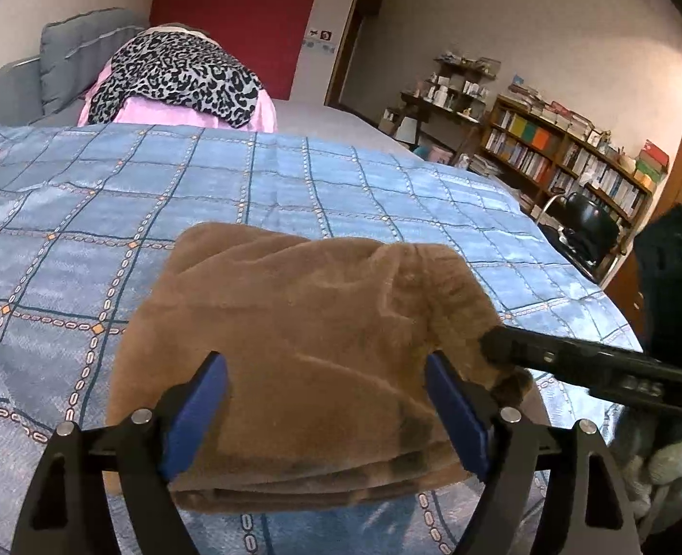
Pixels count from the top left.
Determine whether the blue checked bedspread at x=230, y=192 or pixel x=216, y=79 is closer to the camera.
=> blue checked bedspread at x=230, y=192
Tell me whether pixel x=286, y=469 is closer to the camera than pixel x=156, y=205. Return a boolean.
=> True
